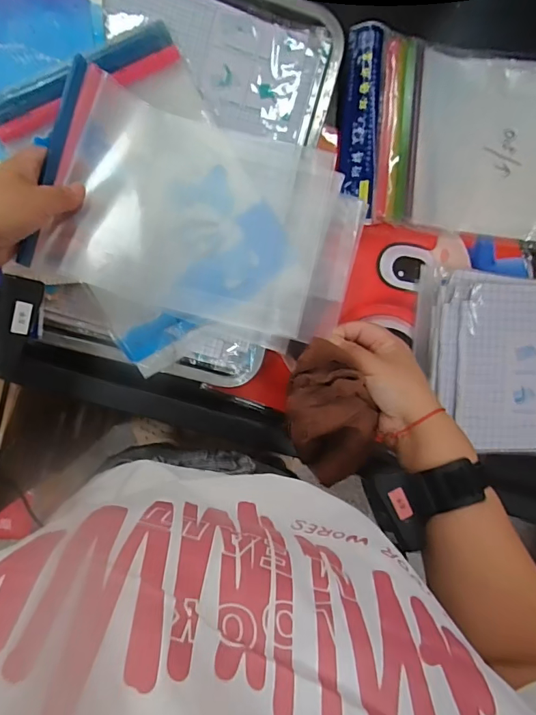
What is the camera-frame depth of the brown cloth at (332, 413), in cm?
43.8
